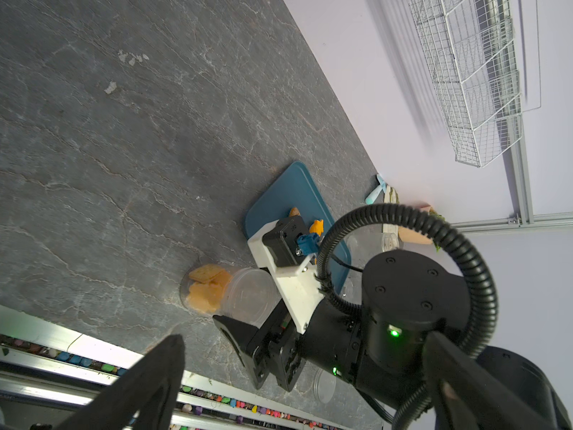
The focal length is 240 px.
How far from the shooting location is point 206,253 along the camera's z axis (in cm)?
36.5

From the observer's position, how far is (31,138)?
0.825 ft

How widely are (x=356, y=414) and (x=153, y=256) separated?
61.0 centimetres

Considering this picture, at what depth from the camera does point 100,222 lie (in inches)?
11.14

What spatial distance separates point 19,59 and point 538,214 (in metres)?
1.210

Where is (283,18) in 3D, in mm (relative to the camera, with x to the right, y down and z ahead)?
(-6, -430, 558)

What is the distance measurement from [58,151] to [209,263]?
0.680ft

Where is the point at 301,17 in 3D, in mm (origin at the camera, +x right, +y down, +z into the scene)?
(39, -453, 585)

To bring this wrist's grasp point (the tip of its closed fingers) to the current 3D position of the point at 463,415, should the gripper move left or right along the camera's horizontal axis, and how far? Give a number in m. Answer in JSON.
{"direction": "right", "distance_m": 0.052}

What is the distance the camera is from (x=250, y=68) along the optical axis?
0.467 m

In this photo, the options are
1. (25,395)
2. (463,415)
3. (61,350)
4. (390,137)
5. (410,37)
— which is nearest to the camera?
(463,415)

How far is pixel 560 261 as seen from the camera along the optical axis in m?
0.681

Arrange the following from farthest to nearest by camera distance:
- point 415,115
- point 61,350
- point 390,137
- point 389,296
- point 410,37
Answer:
point 390,137 > point 415,115 > point 410,37 > point 61,350 > point 389,296

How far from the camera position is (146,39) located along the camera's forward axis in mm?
338

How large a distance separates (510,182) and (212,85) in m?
0.873

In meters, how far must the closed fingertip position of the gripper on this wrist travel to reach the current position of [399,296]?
0.074

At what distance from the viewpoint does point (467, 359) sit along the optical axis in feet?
0.246

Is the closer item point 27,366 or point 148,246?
point 27,366

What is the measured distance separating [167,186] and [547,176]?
0.956m

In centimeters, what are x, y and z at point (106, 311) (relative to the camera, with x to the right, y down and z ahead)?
(-19.9, 10.0, 27.8)

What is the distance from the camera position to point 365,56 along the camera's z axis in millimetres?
601

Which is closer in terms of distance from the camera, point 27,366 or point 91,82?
point 27,366

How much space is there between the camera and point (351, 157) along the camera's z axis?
2.357ft

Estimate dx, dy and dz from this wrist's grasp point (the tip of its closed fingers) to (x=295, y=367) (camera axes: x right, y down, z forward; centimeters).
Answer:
(0.4, 8.0, 12.5)

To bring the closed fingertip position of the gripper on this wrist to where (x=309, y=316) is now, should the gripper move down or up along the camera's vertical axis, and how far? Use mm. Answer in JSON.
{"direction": "down", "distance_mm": 32}

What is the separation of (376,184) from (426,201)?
226 millimetres

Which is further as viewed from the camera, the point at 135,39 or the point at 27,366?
the point at 135,39
